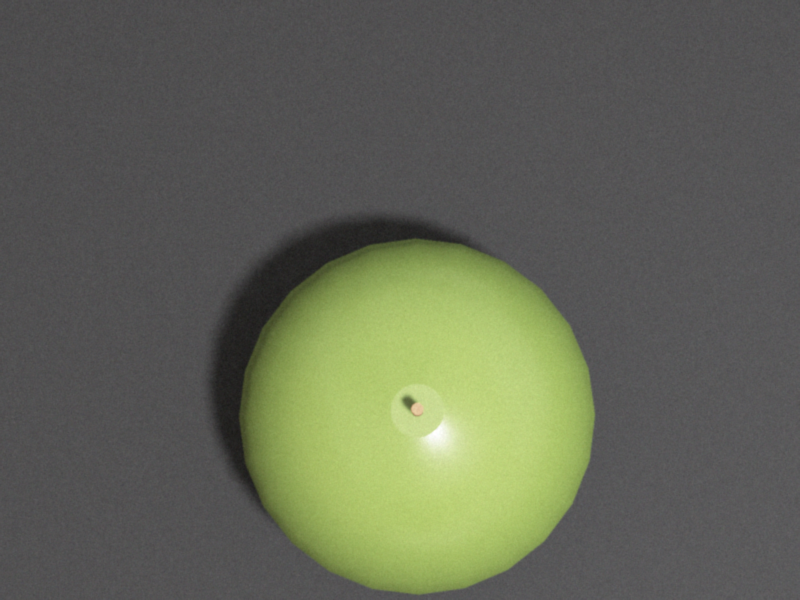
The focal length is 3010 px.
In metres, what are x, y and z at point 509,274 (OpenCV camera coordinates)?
(0.024, -0.006, 0.660)

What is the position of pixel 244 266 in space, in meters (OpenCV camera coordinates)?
(-0.037, -0.008, 0.712)

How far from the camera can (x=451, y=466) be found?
0.637 m

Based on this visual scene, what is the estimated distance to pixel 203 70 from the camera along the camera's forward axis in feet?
2.346

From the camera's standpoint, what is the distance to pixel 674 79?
71.5 centimetres

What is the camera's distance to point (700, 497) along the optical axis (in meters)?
0.707

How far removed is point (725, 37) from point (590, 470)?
10.8cm

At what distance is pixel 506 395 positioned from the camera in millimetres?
640

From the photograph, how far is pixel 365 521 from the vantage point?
0.642 metres

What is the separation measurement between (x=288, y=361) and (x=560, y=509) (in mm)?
69

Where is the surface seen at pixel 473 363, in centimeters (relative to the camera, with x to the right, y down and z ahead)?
(1.6, 1.3, 63.9)

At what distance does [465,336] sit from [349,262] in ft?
0.116

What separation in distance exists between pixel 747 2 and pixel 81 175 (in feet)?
0.537

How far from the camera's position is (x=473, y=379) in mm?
638

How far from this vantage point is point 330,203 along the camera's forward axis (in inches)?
28.06

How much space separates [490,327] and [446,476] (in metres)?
0.034

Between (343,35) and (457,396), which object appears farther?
(343,35)

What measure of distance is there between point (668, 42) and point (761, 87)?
0.025m

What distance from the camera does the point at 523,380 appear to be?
25.30 inches

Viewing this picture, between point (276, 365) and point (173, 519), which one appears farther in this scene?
point (173, 519)

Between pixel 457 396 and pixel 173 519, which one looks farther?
pixel 173 519
